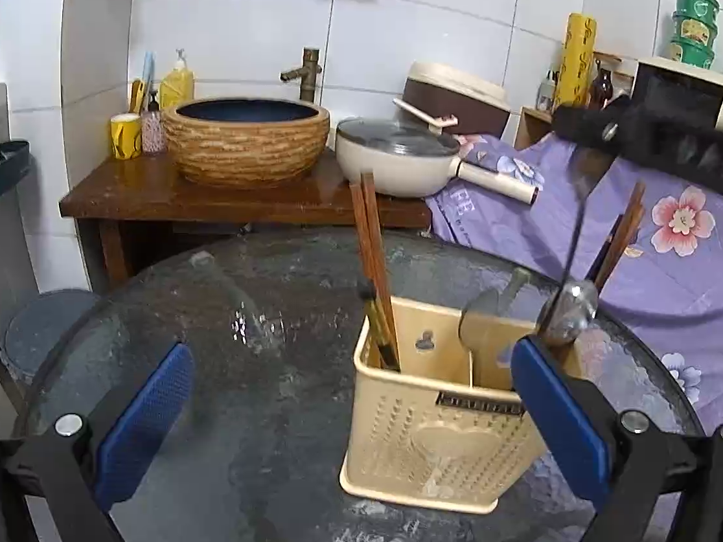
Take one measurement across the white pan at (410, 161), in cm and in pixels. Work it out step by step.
Real span ≈ 44.2 cm
Edge pixels: (335, 146), (536, 189)
Span in pixels = √((536 - 335)² + (189 - 146)²) = 206 px
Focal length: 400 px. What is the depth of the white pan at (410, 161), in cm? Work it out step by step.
Distance = focal length · real span / span in pixels = 400 · 44.2 / 206 = 85.8 cm
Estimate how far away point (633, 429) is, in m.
0.061
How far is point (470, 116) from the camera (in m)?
0.991
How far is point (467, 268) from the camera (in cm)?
63.3
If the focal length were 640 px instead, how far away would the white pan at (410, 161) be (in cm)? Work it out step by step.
Distance = focal length · real span / span in pixels = 640 · 44.2 / 206 = 137.3 cm
